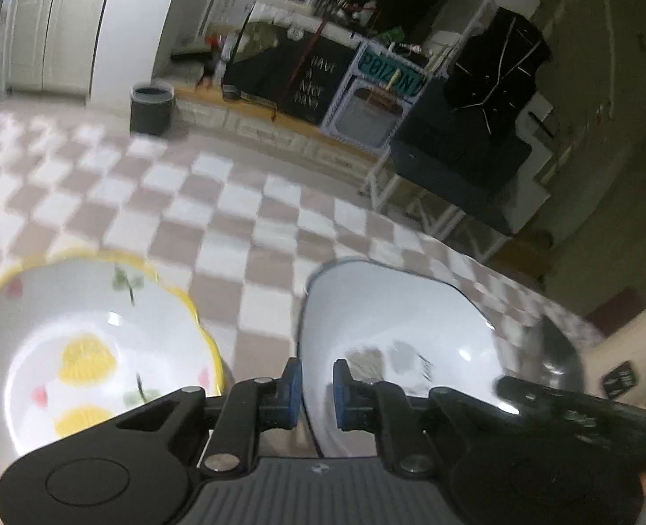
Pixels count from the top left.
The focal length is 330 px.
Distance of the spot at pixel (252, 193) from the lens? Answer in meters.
Roughly 0.309 m

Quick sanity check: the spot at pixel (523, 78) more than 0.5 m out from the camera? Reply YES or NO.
YES

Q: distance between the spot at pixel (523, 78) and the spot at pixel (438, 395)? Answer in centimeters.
Roughly 193.5 cm

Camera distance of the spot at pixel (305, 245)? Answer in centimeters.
Roughly 29.1 cm

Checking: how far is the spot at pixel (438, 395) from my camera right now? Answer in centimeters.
Roughly 8.8 cm

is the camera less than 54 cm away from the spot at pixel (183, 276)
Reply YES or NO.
YES

